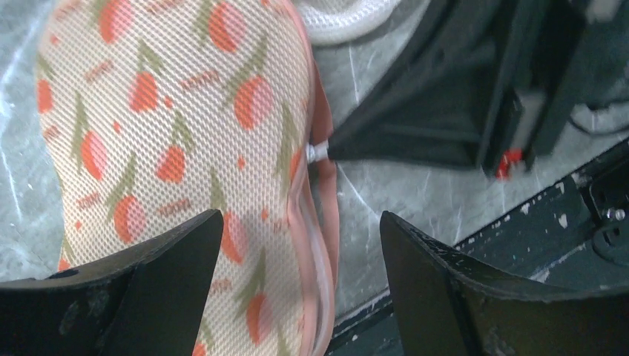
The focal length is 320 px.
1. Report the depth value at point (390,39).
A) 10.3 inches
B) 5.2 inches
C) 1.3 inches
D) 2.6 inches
A)
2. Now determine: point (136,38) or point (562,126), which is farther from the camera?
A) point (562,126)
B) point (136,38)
B)
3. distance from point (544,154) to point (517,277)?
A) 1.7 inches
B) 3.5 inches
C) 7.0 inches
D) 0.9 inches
B)
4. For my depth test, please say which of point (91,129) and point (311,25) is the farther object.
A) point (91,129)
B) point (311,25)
B)
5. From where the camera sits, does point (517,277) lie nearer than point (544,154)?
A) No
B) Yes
B)
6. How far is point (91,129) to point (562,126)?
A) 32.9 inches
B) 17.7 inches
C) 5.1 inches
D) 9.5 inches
D)
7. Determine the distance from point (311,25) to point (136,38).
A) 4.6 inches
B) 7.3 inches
A)
